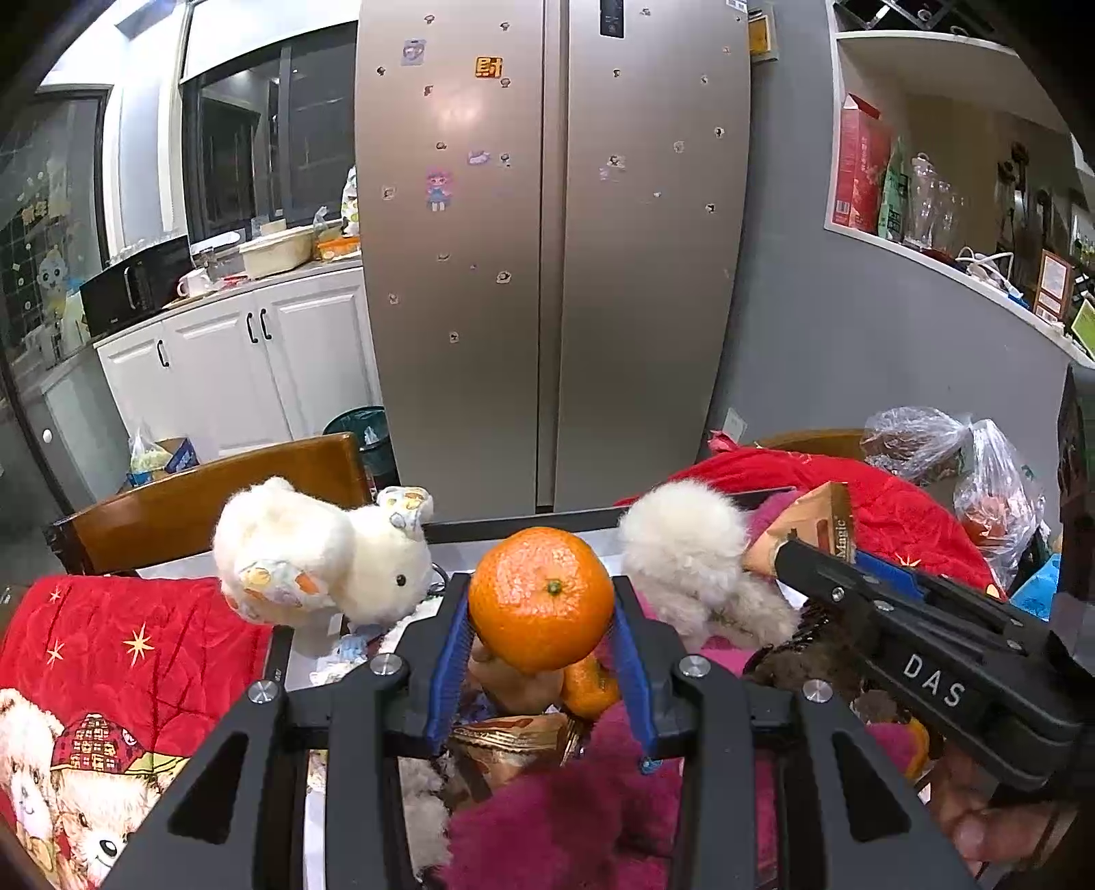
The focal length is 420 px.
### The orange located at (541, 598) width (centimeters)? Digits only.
3.5

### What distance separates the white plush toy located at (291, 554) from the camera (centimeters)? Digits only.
13.4

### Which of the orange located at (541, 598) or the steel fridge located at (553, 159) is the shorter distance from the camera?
orange

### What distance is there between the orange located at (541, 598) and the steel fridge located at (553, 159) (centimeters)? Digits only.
91.2

